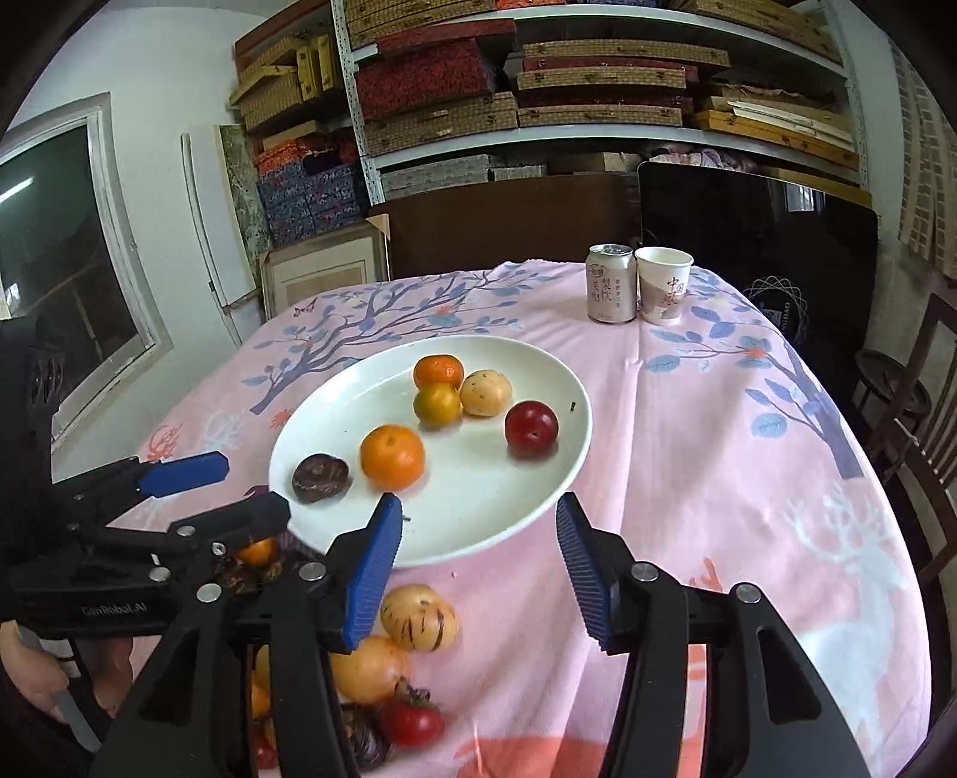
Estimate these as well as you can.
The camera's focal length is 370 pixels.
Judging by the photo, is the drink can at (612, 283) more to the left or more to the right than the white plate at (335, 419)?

right

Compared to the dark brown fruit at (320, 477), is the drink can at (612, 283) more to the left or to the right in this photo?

right

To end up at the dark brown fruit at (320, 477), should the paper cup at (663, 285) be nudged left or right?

left

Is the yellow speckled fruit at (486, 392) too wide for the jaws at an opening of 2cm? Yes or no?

yes

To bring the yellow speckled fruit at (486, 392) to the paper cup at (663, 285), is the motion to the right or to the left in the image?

right

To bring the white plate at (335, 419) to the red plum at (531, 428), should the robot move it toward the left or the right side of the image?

right

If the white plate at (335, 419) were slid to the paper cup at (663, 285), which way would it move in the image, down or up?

up

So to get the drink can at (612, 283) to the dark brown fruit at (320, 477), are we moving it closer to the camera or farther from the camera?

closer

